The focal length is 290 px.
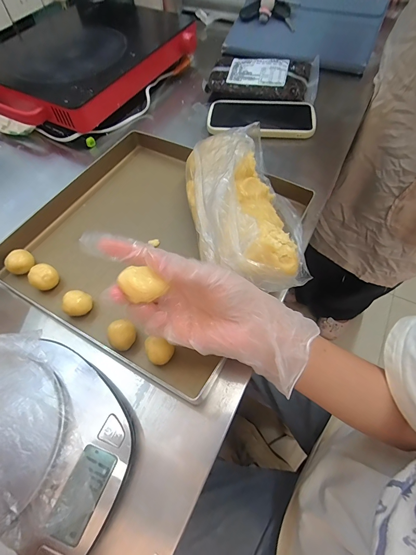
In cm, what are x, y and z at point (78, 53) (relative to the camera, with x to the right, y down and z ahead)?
(-21.9, -37.7, 49.8)

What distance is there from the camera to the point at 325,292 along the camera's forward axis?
3.329ft

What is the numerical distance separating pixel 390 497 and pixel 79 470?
0.26m

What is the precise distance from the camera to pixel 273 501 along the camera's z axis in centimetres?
44.2

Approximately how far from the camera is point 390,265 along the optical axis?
0.68 meters

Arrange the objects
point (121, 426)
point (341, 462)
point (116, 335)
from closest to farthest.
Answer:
point (121, 426)
point (116, 335)
point (341, 462)

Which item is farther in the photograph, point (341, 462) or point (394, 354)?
point (341, 462)

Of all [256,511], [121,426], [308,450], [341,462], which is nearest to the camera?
[121,426]

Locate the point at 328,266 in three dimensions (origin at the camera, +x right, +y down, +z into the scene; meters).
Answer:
(0.386, -0.036, 0.946)

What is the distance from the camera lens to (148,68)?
0.52 metres

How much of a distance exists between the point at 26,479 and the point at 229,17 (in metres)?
0.91

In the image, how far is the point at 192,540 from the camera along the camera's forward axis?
1.416 ft

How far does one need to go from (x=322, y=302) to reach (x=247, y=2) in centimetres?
85.5

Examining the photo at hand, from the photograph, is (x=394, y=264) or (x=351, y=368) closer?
(x=351, y=368)

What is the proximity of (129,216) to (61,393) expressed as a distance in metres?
0.23

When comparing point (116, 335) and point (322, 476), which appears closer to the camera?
point (116, 335)

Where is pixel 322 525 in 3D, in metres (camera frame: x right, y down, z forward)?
(0.128, 0.279, 0.332)

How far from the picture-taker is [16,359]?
25.2 cm

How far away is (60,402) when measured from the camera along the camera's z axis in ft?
0.77

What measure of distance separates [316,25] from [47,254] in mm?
678

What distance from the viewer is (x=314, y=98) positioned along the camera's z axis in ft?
1.60

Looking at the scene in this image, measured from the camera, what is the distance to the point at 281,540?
389 mm

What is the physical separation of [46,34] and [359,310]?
3.746ft
